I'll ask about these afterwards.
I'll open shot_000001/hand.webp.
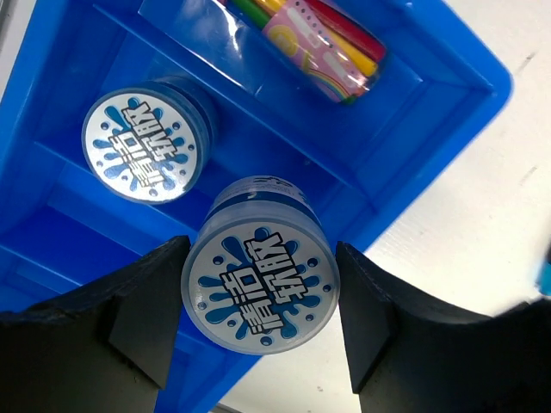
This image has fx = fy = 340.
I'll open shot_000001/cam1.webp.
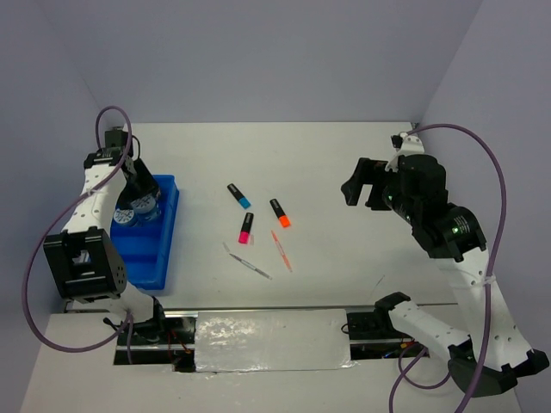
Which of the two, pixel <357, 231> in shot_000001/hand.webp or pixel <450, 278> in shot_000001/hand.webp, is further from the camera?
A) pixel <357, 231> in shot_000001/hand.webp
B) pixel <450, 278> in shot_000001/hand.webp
B
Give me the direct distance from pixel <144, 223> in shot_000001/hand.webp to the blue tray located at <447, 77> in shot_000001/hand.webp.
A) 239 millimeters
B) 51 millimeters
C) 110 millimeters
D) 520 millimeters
A
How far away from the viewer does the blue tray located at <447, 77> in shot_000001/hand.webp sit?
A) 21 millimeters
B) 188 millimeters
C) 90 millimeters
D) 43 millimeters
B
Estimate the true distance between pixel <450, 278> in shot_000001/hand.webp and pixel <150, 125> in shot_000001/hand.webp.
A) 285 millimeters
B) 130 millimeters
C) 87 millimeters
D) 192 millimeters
A
